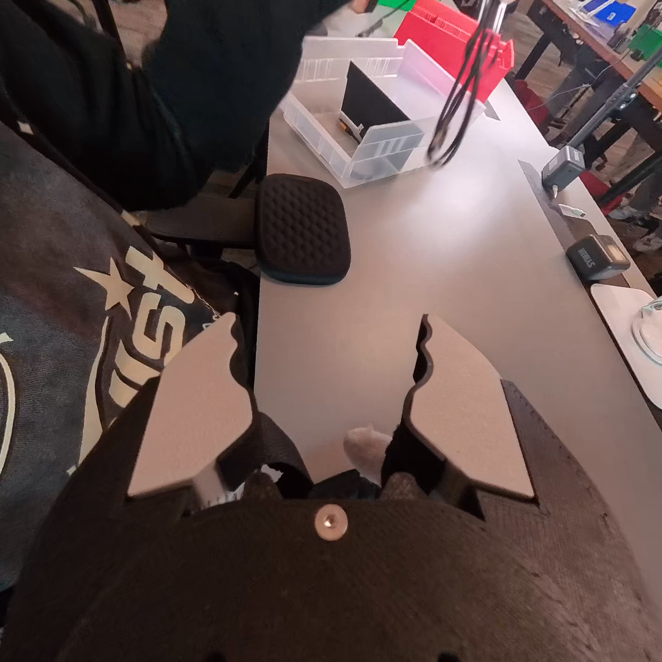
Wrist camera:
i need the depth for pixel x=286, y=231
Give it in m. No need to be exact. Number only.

0.36

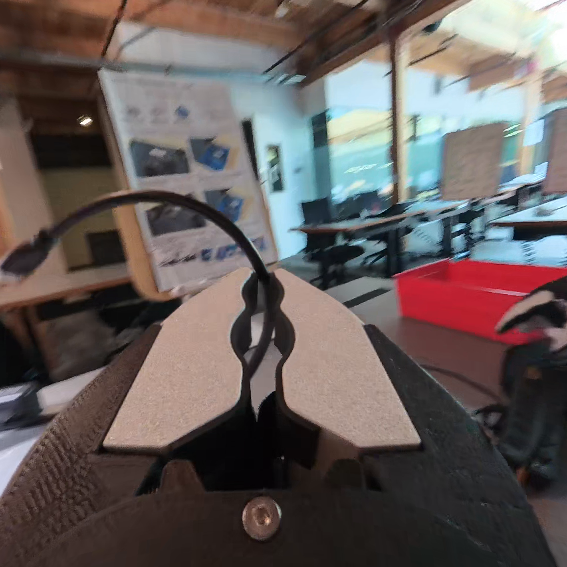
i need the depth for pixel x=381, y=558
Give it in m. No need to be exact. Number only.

0.04

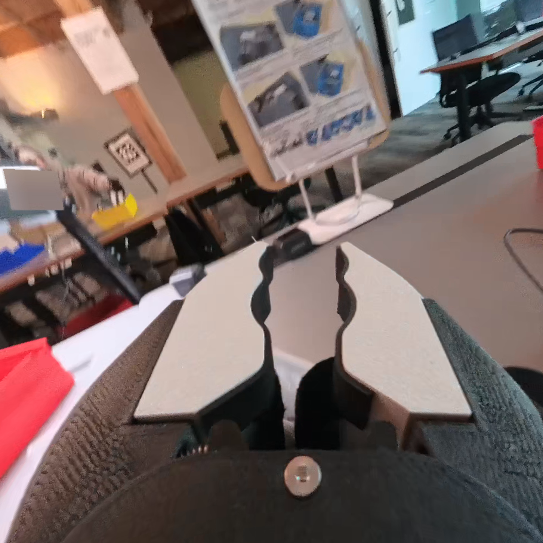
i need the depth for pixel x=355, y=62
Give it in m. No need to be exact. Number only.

0.63

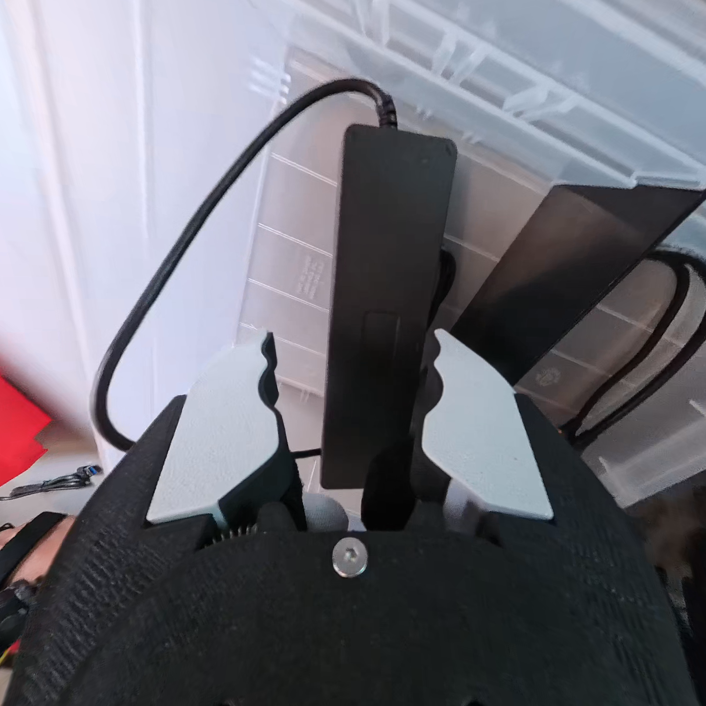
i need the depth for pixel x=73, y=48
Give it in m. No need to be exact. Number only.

0.13

